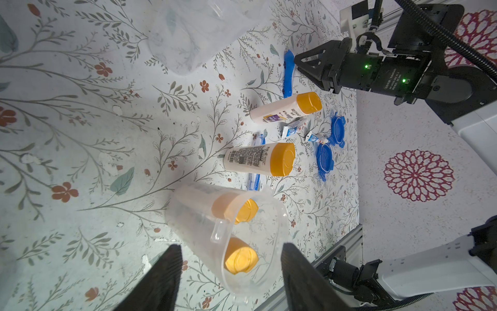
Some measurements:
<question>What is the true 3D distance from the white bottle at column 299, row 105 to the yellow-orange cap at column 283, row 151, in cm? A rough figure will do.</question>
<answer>That's roughly 8 cm.</answer>
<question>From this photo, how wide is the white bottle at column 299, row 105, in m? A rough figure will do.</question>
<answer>0.03 m</answer>
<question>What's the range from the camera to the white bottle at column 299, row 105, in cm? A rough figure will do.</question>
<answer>That's 25 cm.</answer>
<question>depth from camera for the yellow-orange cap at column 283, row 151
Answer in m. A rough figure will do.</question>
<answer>0.21 m, roughly.</answer>
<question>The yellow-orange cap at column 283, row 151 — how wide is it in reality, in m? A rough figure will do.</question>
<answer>It measures about 0.03 m.</answer>
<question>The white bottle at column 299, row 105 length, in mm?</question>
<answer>I'd say 116 mm.</answer>
